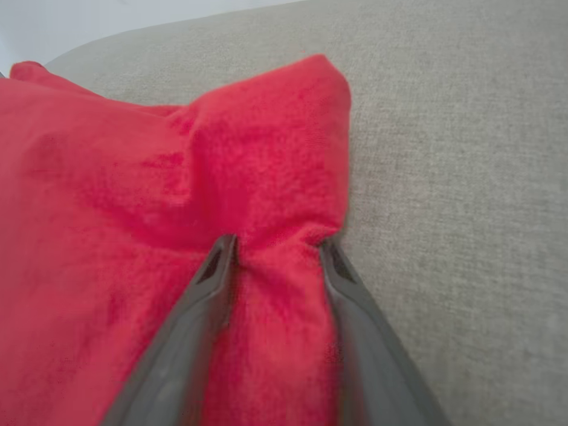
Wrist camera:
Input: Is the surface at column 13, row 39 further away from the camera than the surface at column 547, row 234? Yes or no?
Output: Yes
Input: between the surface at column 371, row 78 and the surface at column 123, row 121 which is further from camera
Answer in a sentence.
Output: The surface at column 371, row 78 is farther.
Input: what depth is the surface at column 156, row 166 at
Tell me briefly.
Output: Approximately 10.9 centimetres.
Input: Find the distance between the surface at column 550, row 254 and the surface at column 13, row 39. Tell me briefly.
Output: Approximately 116.2 centimetres.
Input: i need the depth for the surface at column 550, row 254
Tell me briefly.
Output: 7.4 centimetres, roughly.
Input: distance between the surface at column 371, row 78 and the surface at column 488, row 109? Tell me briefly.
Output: Around 5.5 centimetres, point to point.
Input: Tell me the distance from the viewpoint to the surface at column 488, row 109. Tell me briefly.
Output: Roughly 11.1 centimetres.
